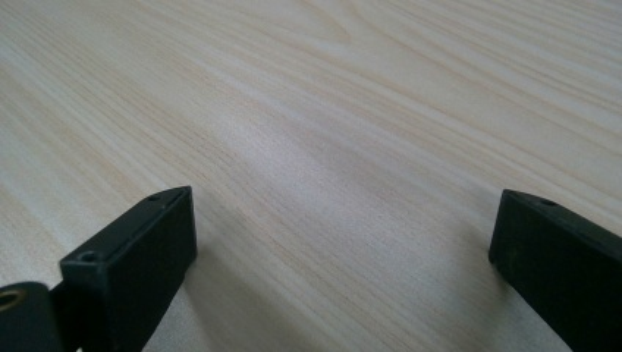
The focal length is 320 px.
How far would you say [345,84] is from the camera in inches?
5.14

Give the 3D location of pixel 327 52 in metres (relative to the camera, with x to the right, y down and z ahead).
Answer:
(0.008, -0.054, 0.139)

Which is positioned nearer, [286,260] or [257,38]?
[286,260]

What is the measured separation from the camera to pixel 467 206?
0.106 m

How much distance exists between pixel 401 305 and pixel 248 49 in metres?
0.118

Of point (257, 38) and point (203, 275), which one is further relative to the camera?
point (257, 38)

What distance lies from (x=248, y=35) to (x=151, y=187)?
0.080 metres

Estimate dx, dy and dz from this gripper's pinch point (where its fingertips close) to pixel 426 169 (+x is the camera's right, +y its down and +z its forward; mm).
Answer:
(32, -9, 0)

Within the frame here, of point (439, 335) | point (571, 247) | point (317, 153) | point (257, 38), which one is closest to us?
point (571, 247)

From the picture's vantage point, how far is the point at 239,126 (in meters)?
0.121

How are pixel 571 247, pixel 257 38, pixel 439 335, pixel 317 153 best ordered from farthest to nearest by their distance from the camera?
pixel 257 38 → pixel 317 153 → pixel 439 335 → pixel 571 247

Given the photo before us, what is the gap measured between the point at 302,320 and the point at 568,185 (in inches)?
3.97

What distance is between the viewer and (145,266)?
59 mm

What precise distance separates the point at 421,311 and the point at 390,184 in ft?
0.134

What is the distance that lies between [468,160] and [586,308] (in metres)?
0.062

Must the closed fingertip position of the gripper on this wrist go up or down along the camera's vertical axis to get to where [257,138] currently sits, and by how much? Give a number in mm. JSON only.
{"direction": "up", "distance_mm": 20}

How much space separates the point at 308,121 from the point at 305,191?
0.097 ft

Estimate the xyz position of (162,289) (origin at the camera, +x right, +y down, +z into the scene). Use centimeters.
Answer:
(-3.1, 2.4, 6.6)

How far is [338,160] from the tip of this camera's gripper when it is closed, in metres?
0.012

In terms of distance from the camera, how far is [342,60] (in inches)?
5.39

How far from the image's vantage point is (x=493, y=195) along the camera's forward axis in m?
0.108

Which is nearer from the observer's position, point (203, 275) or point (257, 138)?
point (203, 275)

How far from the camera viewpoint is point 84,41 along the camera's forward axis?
14.3cm

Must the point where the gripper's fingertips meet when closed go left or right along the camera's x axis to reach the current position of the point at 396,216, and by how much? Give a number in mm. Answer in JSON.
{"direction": "right", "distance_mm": 19}

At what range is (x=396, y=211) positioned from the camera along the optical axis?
0.345 feet

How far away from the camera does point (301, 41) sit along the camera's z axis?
5.60 inches

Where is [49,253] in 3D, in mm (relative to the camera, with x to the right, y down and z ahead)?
(-82, 24, 99)
